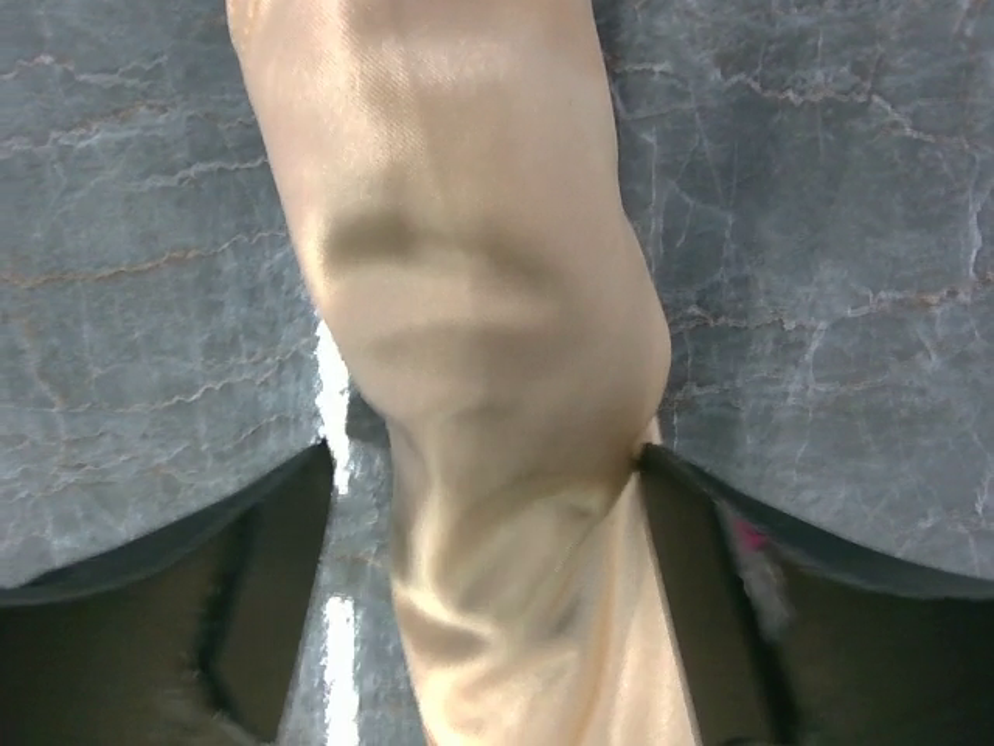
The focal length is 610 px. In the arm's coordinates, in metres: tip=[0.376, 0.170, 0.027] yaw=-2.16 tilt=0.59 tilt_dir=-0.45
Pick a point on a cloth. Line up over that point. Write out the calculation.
Cloth: at (440, 131)
Going straight down, the gripper lands at: (486, 459)
Error right in the image ≈ -0.007 m
Error up in the image ≈ 0.073 m
Image right, in the arm's axes = (cos(yaw), sin(yaw)) = (cos(-2.16), sin(-2.16)) = (-0.556, -0.831)
Image up, in the arm's axes = (-sin(yaw), cos(yaw)) = (0.831, -0.556)
Move = error right × image right + error up × image up = -0.007 × (-0.556, -0.831) + 0.073 × (0.831, -0.556) = (0.065, -0.035) m
New position = tip + move = (0.376, 0.170) + (0.065, -0.035) = (0.441, 0.135) m
Length of the move = √(0.065² + (-0.035)²) = 0.074 m
Already lined up (within 0.02 m)? 0.074 ≥ 0.02, so no
